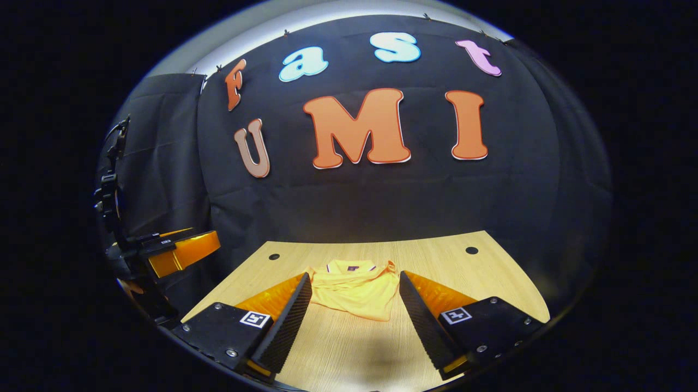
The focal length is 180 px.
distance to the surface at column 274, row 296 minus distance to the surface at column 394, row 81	-35.8 centimetres
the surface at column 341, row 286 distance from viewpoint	48.0 centimetres
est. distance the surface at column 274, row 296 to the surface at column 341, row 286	43.3 centimetres
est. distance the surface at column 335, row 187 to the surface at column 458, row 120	55.0 centimetres
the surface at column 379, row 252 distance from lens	66.6 centimetres
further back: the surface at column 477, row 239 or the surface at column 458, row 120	the surface at column 477, row 239
